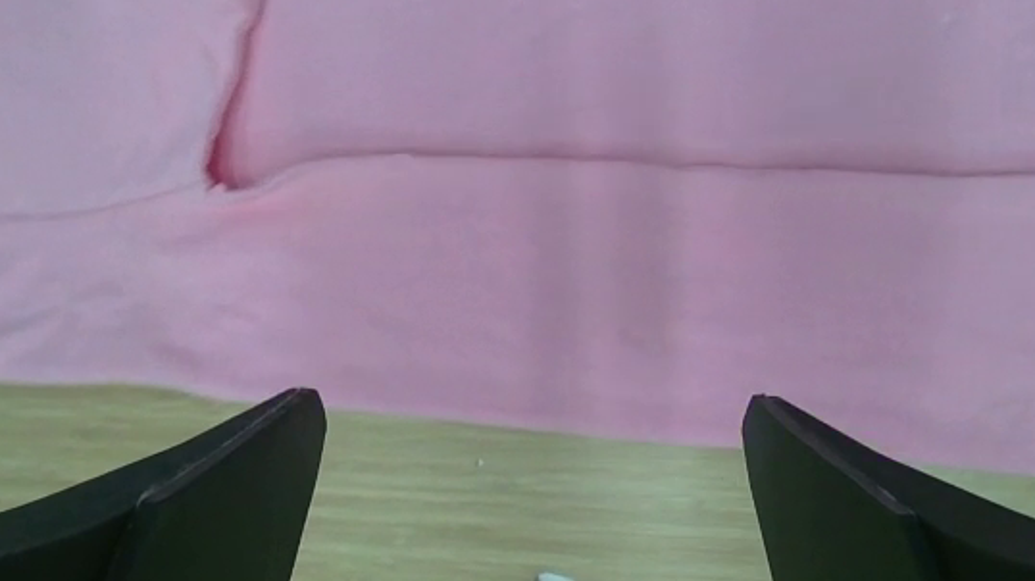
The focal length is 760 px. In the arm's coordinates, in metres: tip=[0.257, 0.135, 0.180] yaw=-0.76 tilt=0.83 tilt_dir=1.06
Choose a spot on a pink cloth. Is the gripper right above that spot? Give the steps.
Pink cloth: at (570, 33)
Where the gripper would land: (638, 337)
Error right in the image ≈ -0.029 m
Error up in the image ≈ 0.122 m
Image right, in the arm's axes = (cos(yaw), sin(yaw)) = (cos(-0.76), sin(-0.76)) = (0.725, -0.689)
Image up, in the arm's axes = (-sin(yaw), cos(yaw)) = (0.689, 0.725)
Move = error right × image right + error up × image up = -0.029 × (0.725, -0.689) + 0.122 × (0.689, 0.725) = (0.063, 0.108) m
Goal = tip + move = (0.257, 0.135) + (0.063, 0.108) = (0.320, 0.243) m
Length of the move = √(0.063² + 0.108²) = 0.125 m
Lined up (within 0.02 m)? 0.125 ≥ 0.02, so no
